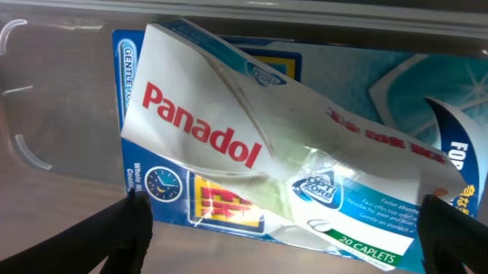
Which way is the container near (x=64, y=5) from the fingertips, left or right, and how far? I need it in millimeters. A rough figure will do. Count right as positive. -128
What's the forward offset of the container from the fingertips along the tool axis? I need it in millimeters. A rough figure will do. 106
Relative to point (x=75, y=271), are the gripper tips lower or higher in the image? higher
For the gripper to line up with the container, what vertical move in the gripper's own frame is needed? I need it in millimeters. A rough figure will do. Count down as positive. -56
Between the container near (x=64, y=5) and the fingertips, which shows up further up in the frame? the container near (x=64, y=5)
